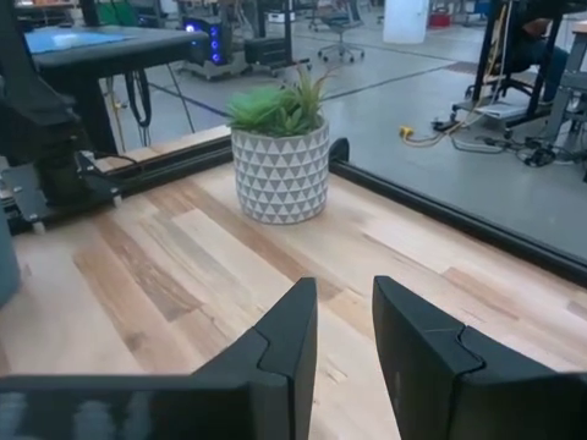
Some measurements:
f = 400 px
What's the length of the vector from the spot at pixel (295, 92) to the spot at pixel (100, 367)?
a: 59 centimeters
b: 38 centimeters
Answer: b: 38 centimeters
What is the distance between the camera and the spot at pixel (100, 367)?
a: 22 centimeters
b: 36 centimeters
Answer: b: 36 centimeters
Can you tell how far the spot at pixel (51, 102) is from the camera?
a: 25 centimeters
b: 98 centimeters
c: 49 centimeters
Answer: c: 49 centimeters
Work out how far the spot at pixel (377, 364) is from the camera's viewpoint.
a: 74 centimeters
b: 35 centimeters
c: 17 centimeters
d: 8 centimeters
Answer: b: 35 centimeters
